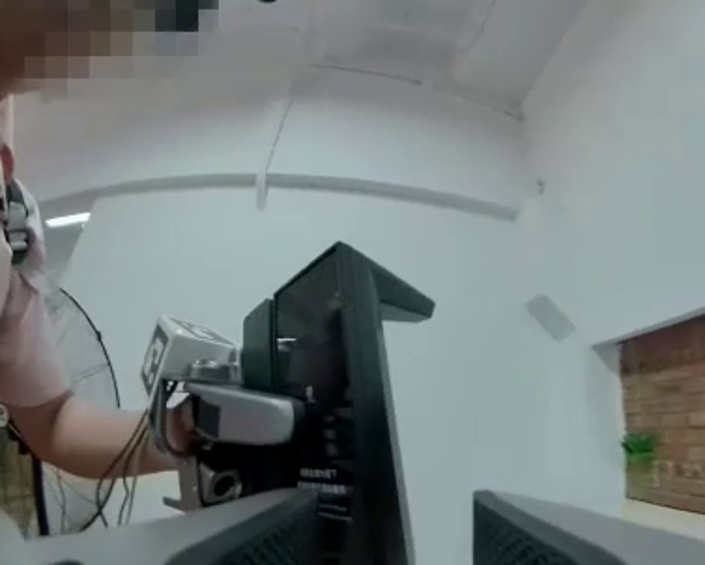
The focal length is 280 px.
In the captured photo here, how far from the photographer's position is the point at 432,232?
4.216 ft

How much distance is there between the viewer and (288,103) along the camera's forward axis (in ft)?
5.203

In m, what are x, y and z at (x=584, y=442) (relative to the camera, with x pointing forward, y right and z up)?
(0.736, 0.883, -0.569)

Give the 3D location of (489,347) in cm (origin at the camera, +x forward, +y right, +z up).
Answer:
(104.6, 55.9, -24.9)

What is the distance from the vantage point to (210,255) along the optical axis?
3.924 feet

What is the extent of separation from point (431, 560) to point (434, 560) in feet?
0.048

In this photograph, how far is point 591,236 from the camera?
3.187 ft

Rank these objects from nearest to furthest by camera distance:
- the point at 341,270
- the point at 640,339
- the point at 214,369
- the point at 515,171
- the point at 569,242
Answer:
the point at 341,270 < the point at 214,369 < the point at 640,339 < the point at 569,242 < the point at 515,171

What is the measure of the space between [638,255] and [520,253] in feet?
1.854

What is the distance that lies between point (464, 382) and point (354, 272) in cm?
100.5

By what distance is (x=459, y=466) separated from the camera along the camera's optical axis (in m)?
0.825

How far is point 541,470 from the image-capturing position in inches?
30.97

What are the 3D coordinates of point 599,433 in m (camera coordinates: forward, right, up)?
(0.741, 0.965, -0.542)

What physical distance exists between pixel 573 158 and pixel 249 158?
1552 mm

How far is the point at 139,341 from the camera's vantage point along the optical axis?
102.1cm

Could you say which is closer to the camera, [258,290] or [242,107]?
[258,290]

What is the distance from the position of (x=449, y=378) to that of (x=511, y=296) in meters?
0.499

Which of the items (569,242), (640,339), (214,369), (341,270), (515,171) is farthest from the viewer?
(515,171)

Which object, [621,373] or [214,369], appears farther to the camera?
[621,373]

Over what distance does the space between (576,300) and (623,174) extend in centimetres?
55.8

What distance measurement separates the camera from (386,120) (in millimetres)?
1543

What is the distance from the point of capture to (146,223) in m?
1.279
